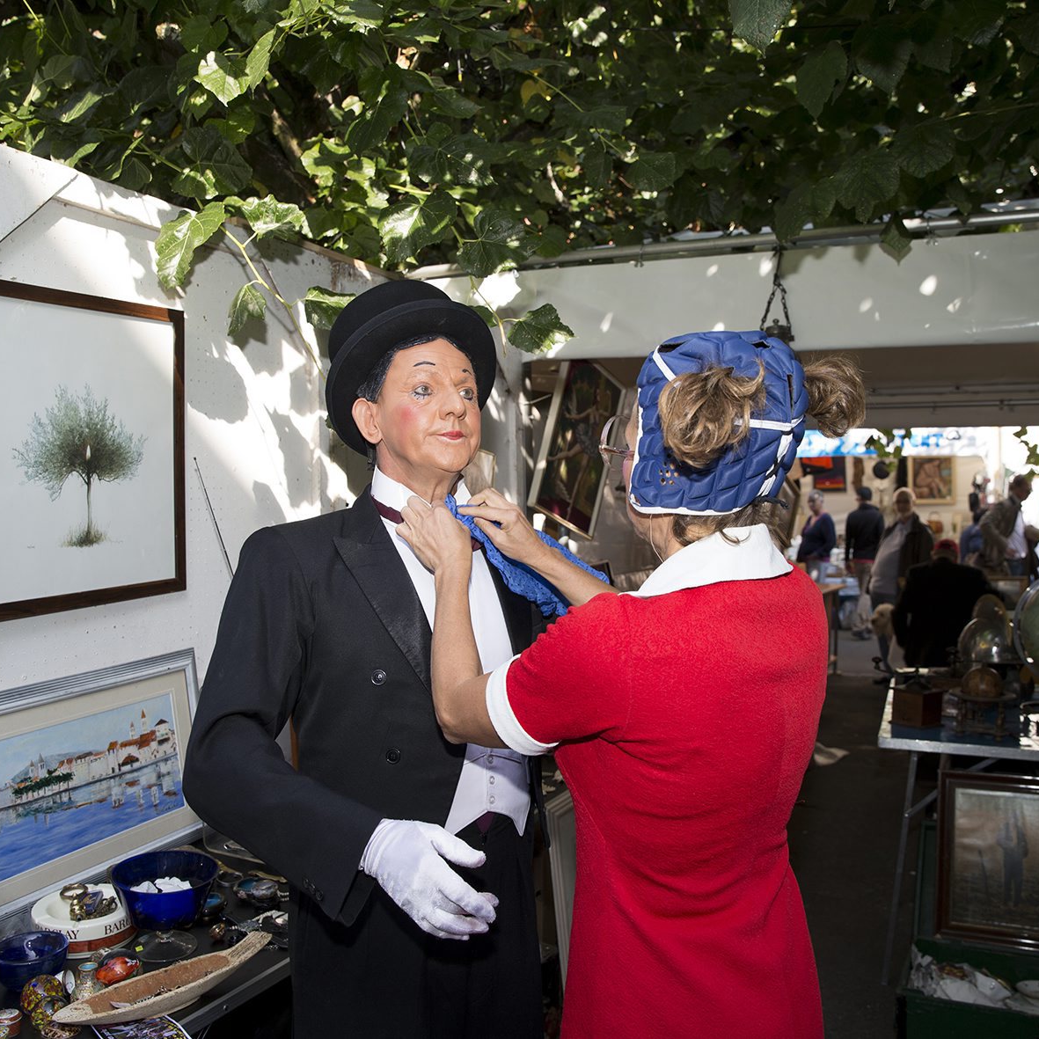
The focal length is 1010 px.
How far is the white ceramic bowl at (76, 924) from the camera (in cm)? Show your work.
Opposite edges: (34, 924), (117, 894)
Actual size ~ 18.9 cm
Apparent size = sqrt((117 - 34)**2 + (924 - 894)**2) = 88 px
Distance = focal length * actual size / apparent size = 1010 * 18.9 / 88 = 216.9 cm
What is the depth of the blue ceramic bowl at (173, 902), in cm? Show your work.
Opposite edges: (110, 872), (217, 872)
Actual size ~ 24.8 cm
Apparent size = 217 - 110 = 107 px
Distance = focal length * actual size / apparent size = 1010 * 24.8 / 107 = 234.1 cm
